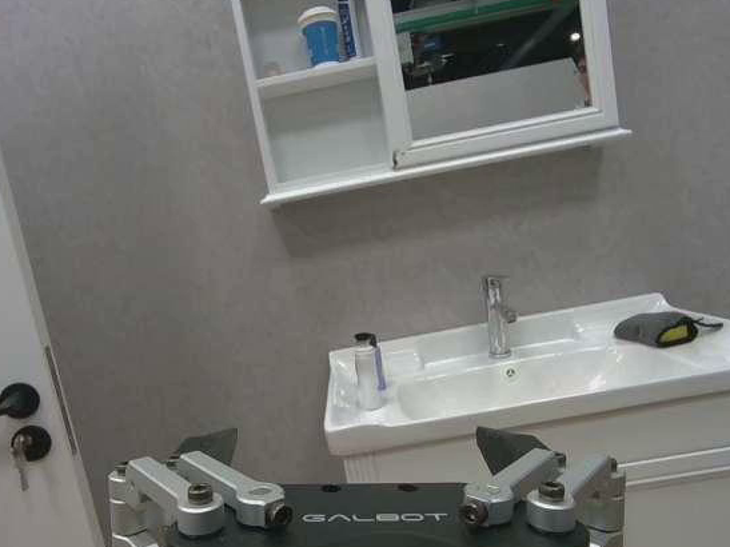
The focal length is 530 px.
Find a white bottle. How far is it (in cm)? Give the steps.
Pixel: (365, 354)
Edges: (365, 344), (371, 410)
Apparent size = sqrt((371 - 365)^2 + (410 - 344)^2) = 66 px
Actual size ≈ 12.9 cm
Distance = focal length * actual size / apparent size = 530 * 12.9 / 66 = 103.6 cm
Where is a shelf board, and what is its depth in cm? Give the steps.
Pixel: (359, 70)
Edges: (258, 90), (375, 67)
Apparent size = sqrt((375 - 258)^2 + (90 - 67)^2) = 119 px
Actual size ≈ 25.7 cm
Distance = focal length * actual size / apparent size = 530 * 25.7 / 119 = 114.5 cm
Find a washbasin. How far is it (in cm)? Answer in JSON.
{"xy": [566, 370], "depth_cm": 115.2}
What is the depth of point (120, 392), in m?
1.330
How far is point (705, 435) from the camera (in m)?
0.832
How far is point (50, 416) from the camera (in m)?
0.757
